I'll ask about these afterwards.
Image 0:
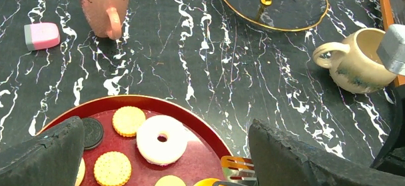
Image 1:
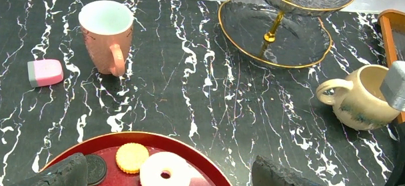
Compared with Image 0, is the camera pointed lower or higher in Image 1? higher
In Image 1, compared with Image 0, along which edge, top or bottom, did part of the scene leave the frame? bottom
